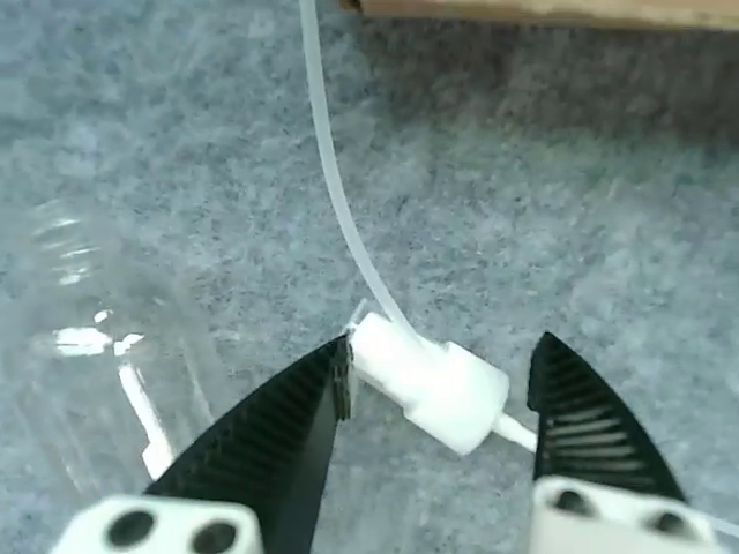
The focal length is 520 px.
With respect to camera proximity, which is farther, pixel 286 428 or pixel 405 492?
pixel 405 492

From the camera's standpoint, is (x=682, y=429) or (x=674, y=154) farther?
(x=682, y=429)

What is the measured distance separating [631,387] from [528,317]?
0.116 ft

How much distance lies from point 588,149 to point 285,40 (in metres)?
0.070

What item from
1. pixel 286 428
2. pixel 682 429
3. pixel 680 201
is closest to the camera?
pixel 286 428

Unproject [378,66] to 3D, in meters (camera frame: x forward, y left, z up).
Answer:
(0.111, -0.002, 0.045)

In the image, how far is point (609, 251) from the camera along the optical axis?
0.411 feet

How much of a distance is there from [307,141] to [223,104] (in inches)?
0.78

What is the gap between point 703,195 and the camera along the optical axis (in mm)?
120

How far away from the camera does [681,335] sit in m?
0.133

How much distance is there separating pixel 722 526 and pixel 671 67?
5.30 inches

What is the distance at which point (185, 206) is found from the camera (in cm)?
12.3

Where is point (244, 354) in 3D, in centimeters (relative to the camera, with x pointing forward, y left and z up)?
(13.7, 3.3, -2.0)

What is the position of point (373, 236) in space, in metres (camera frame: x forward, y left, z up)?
(0.125, -0.001, 0.010)

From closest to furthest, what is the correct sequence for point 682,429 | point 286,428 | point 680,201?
1. point 286,428
2. point 680,201
3. point 682,429

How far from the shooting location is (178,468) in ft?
0.282

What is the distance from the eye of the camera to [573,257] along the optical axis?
126 mm

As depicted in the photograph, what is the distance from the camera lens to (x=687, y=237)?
12.4 centimetres

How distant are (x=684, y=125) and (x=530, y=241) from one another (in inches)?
1.60

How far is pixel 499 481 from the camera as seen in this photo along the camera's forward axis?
15.1 cm

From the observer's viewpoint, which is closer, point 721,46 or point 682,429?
point 721,46

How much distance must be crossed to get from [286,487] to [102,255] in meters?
0.078

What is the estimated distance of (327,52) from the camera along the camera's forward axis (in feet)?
0.362
